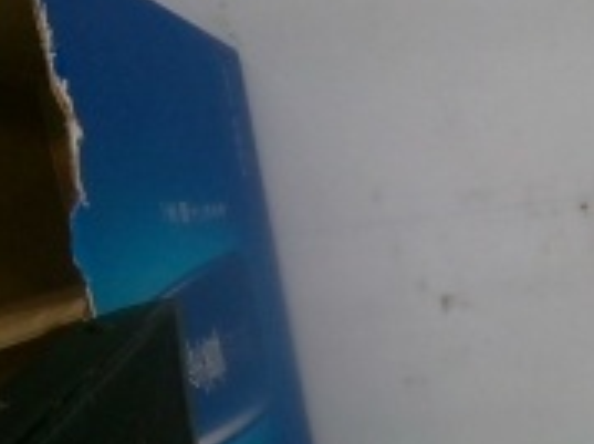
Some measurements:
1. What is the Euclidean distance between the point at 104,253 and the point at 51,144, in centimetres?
18.0
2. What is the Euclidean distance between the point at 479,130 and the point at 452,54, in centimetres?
3.6
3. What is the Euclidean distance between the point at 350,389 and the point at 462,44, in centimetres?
16.8
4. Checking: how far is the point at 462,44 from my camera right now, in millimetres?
318
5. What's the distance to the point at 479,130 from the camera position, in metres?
0.318
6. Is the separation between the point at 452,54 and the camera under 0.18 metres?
no
